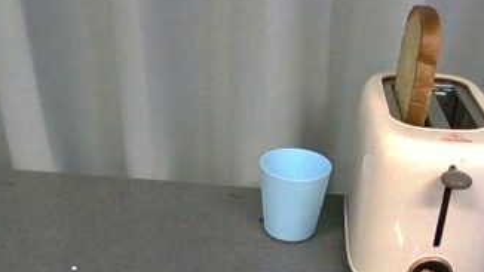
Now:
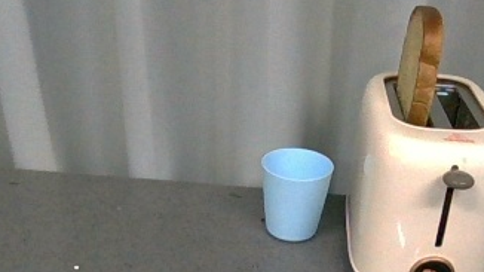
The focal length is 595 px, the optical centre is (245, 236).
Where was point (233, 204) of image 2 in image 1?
[232, 204]
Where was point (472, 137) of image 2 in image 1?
[470, 137]
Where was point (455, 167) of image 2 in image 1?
[452, 167]
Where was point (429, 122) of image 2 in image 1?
[427, 122]
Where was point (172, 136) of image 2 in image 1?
[171, 136]
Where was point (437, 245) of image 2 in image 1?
[435, 246]
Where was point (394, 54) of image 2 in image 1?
[392, 54]
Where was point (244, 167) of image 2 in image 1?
[242, 167]
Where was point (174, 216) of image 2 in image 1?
[172, 216]
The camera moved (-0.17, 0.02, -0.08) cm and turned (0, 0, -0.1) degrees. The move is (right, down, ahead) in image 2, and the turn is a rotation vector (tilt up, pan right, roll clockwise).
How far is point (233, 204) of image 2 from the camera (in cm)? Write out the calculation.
In image 1: (232, 204)
Lens distortion: small
With the camera's turn undone = (232, 204) rotated by (0, 0, 0.1) degrees = (232, 204)
Disparity in x = 232 - 233 = -1 px, too small to triangulate
Depth by eye ≈ 72.0 cm
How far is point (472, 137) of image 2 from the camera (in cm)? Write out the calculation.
In image 1: (470, 137)
Lens distortion: small
With the camera's turn undone = (470, 137) rotated by (0, 0, 0.1) degrees = (470, 137)
Disparity in x = 470 - 472 = -2 px, too small to triangulate
Depth by eye ≈ 49.1 cm
